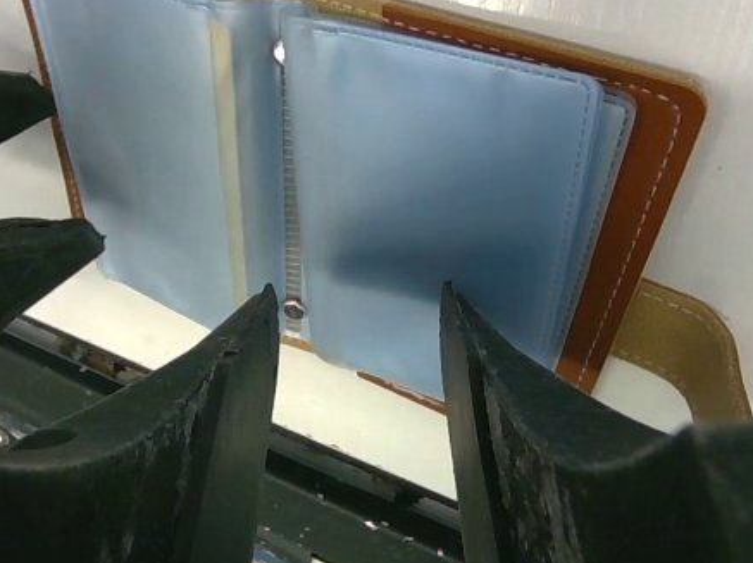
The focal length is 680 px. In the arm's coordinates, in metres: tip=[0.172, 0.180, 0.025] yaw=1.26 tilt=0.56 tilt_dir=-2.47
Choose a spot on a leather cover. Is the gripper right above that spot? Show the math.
Leather cover: pixel (667, 97)
Spot straight below the gripper: (380, 284)
Error right in the image: about 0.052 m
Error up in the image: about 0.054 m
Image right, in the arm's axes = (cos(yaw), sin(yaw)) = (cos(1.26), sin(1.26)) = (0.306, 0.952)
Image up, in the arm's axes = (-sin(yaw), cos(yaw)) = (-0.952, 0.306)
Move = error right * image right + error up * image up = 0.052 * (0.306, 0.952) + 0.054 * (-0.952, 0.306) = (-0.035, 0.066) m
Goal = tip + move = (0.172, 0.180) + (-0.035, 0.066) = (0.137, 0.246) m
Distance to move = sqrt((-0.035)^2 + 0.066^2) = 0.075 m
Lined up (within 0.02 m)? 0.075 >= 0.02, so no
